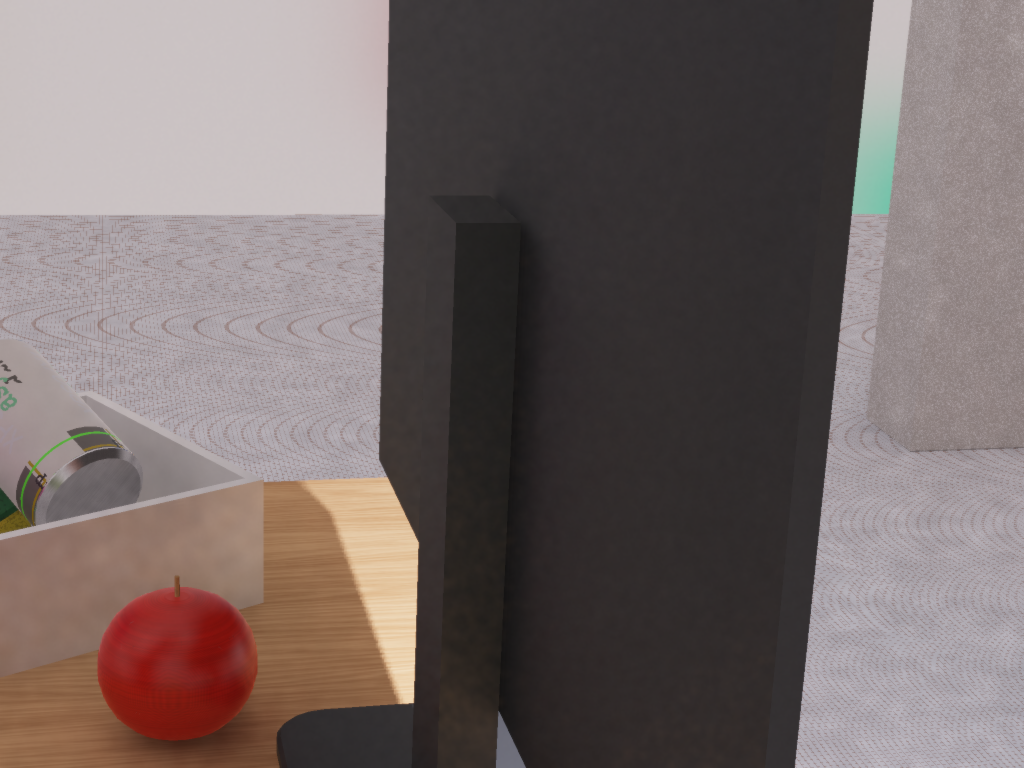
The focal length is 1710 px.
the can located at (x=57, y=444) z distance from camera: 0.920 m
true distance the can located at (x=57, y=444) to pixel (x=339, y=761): 0.255 m
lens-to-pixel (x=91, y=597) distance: 0.898 m
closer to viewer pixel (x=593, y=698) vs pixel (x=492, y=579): Pixel (x=593, y=698)
